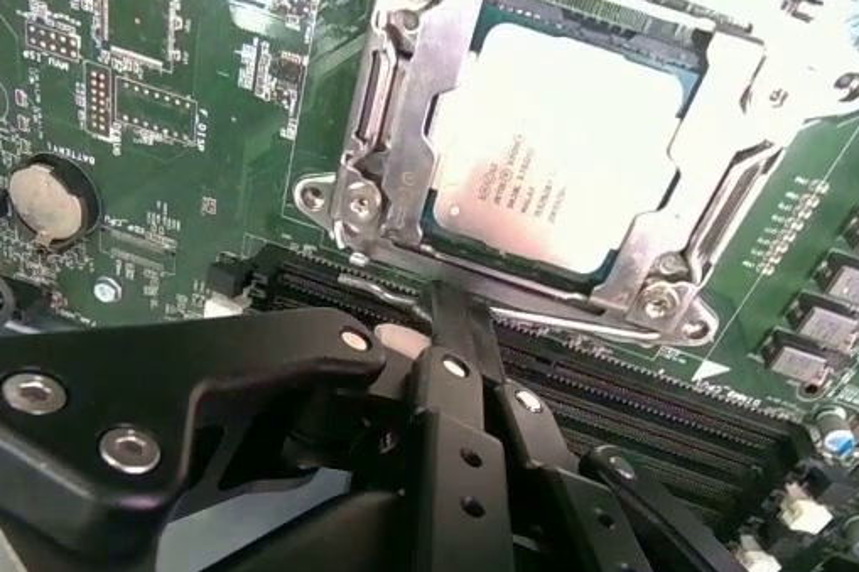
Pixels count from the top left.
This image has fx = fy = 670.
- Work out which of the round coin battery and the cpu is closer to the camera.
- The cpu
- depth from camera for the green motherboard
[inches]
- Roughly 6.2 in
- Determine the physical width of the cpu. [inches]
- Roughly 1.9 in
- distance the cpu @ x=566, y=149 and the round coin battery @ x=48, y=203
[inches]
- Roughly 5.0 in
